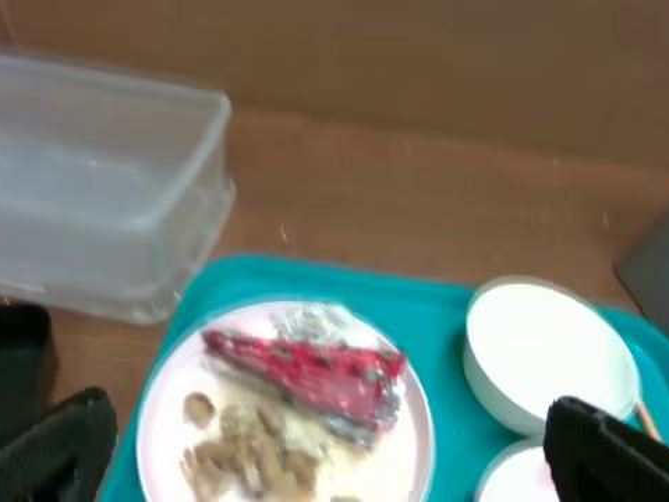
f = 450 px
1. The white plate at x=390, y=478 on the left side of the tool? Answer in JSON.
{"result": false}
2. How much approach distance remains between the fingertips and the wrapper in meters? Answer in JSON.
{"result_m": 0.15}
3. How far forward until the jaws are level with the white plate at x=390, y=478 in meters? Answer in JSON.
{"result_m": 0.12}
